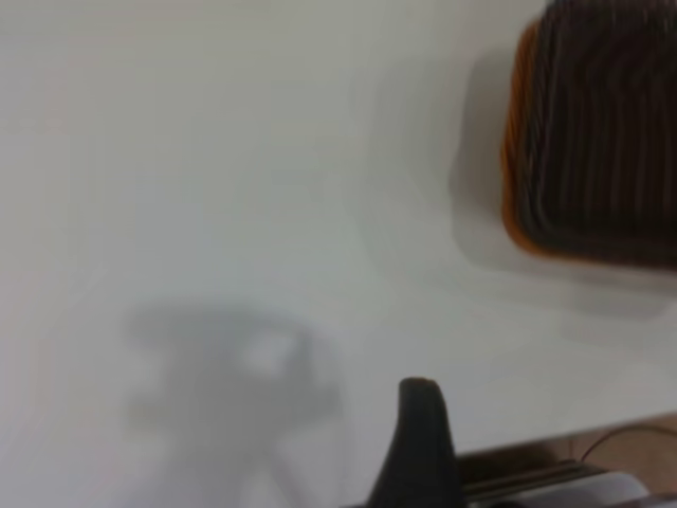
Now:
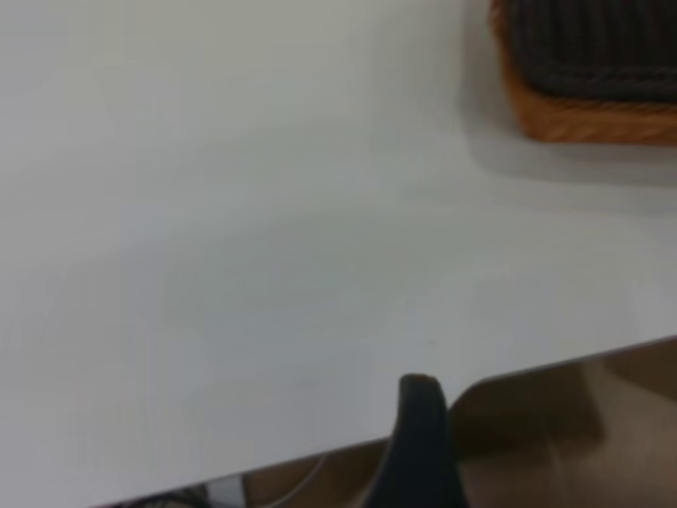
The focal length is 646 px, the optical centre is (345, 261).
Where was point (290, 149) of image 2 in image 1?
[280, 216]
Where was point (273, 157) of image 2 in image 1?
[263, 223]
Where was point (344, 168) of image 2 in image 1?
[332, 244]
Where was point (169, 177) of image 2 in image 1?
[156, 234]
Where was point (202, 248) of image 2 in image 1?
[188, 315]
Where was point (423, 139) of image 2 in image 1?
[411, 220]
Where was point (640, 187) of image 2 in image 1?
[598, 295]
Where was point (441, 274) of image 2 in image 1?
[411, 364]
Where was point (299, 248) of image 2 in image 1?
[283, 324]
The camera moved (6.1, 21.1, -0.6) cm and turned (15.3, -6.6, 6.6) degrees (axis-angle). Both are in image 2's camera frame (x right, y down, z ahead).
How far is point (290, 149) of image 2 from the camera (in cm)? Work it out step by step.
Match in image 1: (280, 216)
Lens distortion: small
Corrected for the turn = (280, 216) rotated by (-15.3, 6.6, -6.6) degrees = (360, 393)
Disparity in y = 393 - 149 = 244 px
Pixels from centre = 393 - 261 = 132 px
Depth = (focal length × move down - pixels from centre × move ahead) / disparity = (646 × 21.1 - 132 × (-0.6)) / 244 = (13630.6 - (-79.2)) / 244 = 13709.8 / 244 = 56.2 cm
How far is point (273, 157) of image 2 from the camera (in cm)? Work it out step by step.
Match in image 1: (263, 223)
Lens distortion: small
Corrected for the turn = (263, 223) rotated by (-15.3, 6.6, -6.6) degrees = (343, 403)
Disparity in y = 403 - 157 = 246 px
Pixels from centre = 403 - 261 = 142 px
Depth = (focal length × move down - pixels from centre × move ahead) / disparity = (646 × 21.1 - 142 × (-0.6)) / 246 = (13630.6 - (-85.2)) / 246 = 13715.8 / 246 = 55.8 cm
